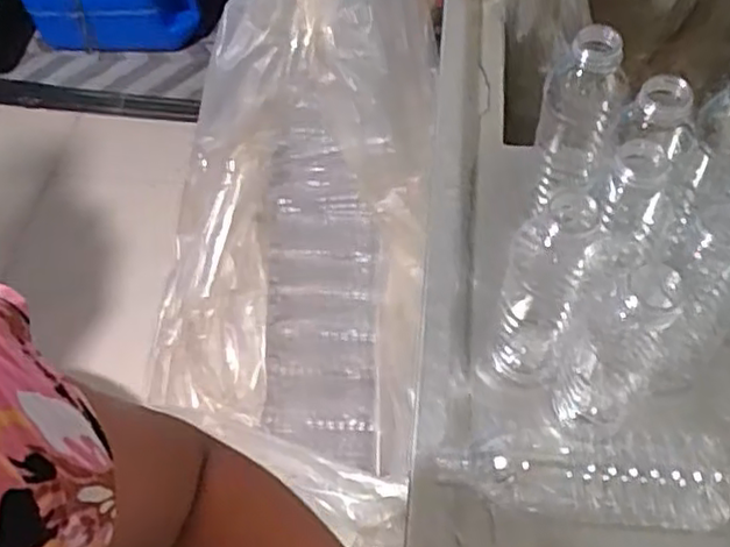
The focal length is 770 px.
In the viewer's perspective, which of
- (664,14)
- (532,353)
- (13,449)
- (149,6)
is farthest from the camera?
(149,6)

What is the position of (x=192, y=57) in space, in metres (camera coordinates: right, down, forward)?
(-0.472, -0.594, 2.102)

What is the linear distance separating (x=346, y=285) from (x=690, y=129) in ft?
2.102

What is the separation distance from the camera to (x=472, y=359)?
562 mm

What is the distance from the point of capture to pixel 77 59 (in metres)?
2.148

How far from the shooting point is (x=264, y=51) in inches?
31.89

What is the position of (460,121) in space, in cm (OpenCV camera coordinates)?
(9.1, -14.4, 72.0)

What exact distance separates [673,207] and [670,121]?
8.0 cm

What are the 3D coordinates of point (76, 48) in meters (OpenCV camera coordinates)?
(-0.829, -0.649, 2.209)

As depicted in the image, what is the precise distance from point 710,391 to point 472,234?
0.206 metres

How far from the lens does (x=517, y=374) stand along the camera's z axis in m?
0.549

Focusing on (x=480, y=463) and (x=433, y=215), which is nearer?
(x=480, y=463)

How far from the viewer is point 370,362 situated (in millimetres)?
1012

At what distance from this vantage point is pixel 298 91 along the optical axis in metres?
0.863

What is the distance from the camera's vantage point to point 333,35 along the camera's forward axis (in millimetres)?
815

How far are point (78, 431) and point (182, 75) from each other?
200.9cm

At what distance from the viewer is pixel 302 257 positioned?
1040 mm

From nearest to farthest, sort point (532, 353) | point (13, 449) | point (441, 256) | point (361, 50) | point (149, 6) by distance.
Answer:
1. point (13, 449)
2. point (532, 353)
3. point (441, 256)
4. point (361, 50)
5. point (149, 6)

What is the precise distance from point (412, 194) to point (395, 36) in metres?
0.200

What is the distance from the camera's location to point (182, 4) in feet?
6.418

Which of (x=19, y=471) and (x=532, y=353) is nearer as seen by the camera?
(x=19, y=471)

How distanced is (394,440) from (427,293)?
35.7 centimetres

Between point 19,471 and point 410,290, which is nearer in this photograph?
point 19,471
